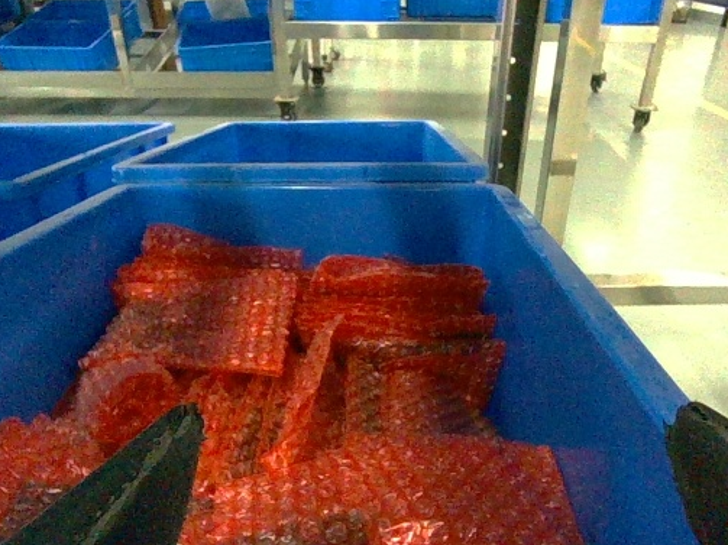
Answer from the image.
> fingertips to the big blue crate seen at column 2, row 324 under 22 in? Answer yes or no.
yes
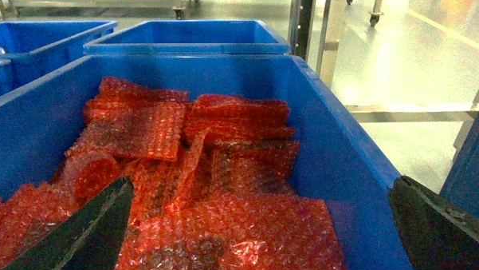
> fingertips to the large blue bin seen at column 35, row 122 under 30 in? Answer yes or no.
yes
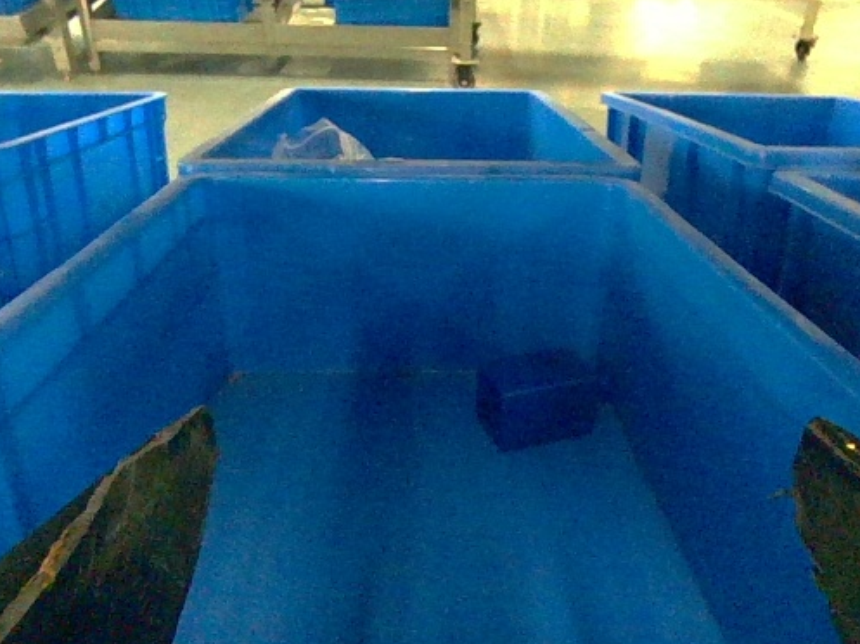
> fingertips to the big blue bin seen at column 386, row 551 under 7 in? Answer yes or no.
no
